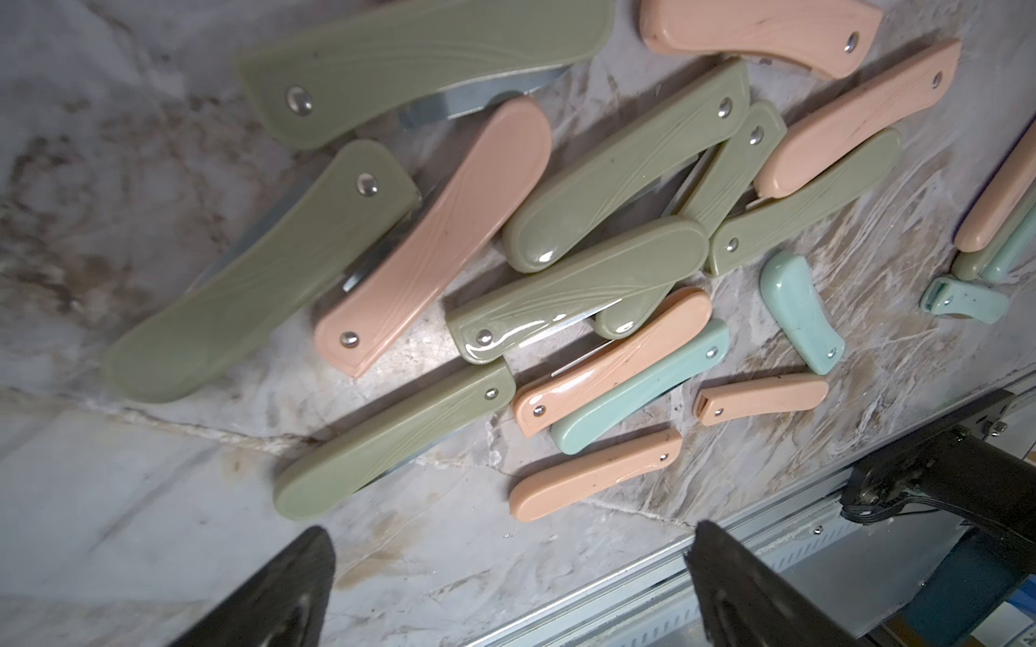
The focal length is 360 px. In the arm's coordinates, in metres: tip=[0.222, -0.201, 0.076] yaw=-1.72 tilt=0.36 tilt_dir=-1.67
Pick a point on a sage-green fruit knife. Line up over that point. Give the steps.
Sage-green fruit knife: at (390, 439)
Where the gripper would land: (462, 413)
Error right in the picture ~ -0.028 m
Error up in the picture ~ -0.004 m
Picture right, in the arm's axes = (cos(yaw), sin(yaw)) = (cos(-1.72), sin(-1.72)) = (-0.149, -0.989)
Picture up, in the arm's axes = (-sin(yaw), cos(yaw)) = (0.989, -0.149)
Move = error right * picture right + error up * picture up = -0.028 * (-0.149, -0.989) + (-0.004) * (0.989, -0.149) = (0.000, 0.028) m
New position = tip + move = (0.222, -0.201) + (0.000, 0.028) = (0.222, -0.173) m
Distance to move = sqrt(0.000**2 + 0.028**2) = 0.028 m
Lined up before moving (within 0.02 m)? 0.028 >= 0.02, so no
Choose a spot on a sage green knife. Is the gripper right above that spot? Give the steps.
Sage green knife: at (699, 117)
Where the gripper would land: (462, 413)
Error right in the picture ~ 0.087 m
Error up in the picture ~ 0.095 m
Picture right, in the arm's axes = (cos(yaw), sin(yaw)) = (cos(-1.72), sin(-1.72)) = (-0.149, -0.989)
Picture up, in the arm's axes = (-sin(yaw), cos(yaw)) = (0.989, -0.149)
Move = error right * picture right + error up * picture up = 0.087 * (-0.149, -0.989) + 0.095 * (0.989, -0.149) = (0.081, -0.100) m
New position = tip + move = (0.222, -0.201) + (0.081, -0.100) = (0.303, -0.301) m
Distance to move = sqrt(0.081**2 + (-0.100)**2) = 0.129 m
Lined up (within 0.02 m)? 0.129 >= 0.02, so no
